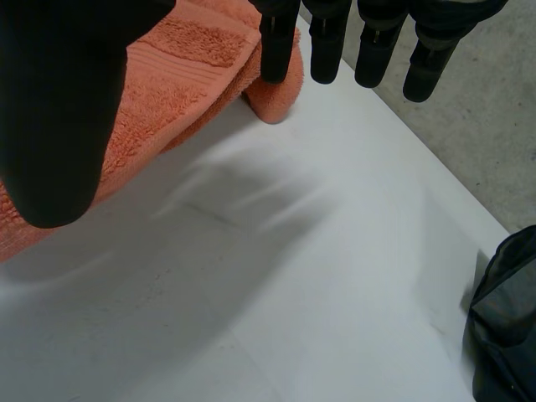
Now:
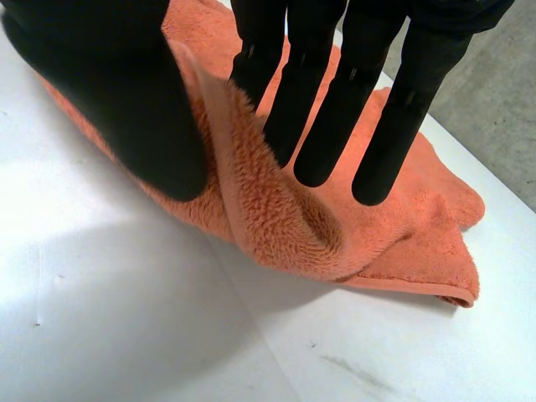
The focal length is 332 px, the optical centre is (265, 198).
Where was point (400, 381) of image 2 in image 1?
[246, 222]
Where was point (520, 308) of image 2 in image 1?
[368, 187]
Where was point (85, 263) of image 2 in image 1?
out of view
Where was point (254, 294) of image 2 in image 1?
hidden
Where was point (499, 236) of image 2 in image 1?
[367, 140]
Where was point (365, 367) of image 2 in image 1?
[216, 211]
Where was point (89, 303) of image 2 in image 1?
out of view
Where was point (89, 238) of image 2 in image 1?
out of view
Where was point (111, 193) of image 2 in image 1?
out of view
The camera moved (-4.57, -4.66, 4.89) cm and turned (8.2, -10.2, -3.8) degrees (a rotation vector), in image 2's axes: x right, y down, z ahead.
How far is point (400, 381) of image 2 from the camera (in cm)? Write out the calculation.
Match in image 1: (246, 222)
Lens distortion: small
Without the rotation = (246, 222) rotated by (-8.2, 10.2, 3.8) degrees = (302, 272)
Shift in y = 272 - 381 = -109 px
Pixels from centre = 272 - 198 = 74 px
Depth = (focal length × move down - pixels from centre × move ahead) / shift = (332 × (-4.66) - 74 × 4.89) / (-109) = (-1547.12 - 361.86) / (-109) = -1908.98 / (-109) = 17.5 cm
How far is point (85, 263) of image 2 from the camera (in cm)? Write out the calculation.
Match in image 1: out of view, so can't triangulate
Estimated depth ≈ 13.8 cm
